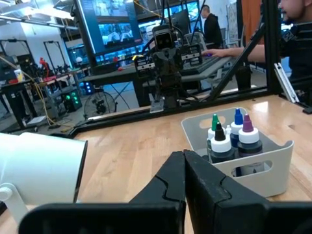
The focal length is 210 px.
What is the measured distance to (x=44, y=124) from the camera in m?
4.077

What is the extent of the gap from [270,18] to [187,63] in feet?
0.953

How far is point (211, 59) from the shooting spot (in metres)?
1.229

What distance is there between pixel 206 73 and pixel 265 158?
0.780 metres

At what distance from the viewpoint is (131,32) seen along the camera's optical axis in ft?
5.216

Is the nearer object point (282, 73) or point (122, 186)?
point (122, 186)

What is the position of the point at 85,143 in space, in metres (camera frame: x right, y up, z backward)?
(-0.112, -0.043, -0.338)

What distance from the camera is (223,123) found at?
0.457 m

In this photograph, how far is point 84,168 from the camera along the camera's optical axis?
0.527 meters

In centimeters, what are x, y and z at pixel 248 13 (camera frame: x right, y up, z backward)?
(152.6, 171.0, -344.4)

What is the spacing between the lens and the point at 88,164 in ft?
1.779

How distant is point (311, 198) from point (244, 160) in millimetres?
121

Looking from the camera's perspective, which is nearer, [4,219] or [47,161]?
[47,161]

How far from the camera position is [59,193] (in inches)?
11.44

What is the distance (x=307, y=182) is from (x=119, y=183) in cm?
33.5

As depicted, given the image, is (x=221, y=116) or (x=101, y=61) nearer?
(x=221, y=116)

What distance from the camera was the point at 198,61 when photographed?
2.009 ft
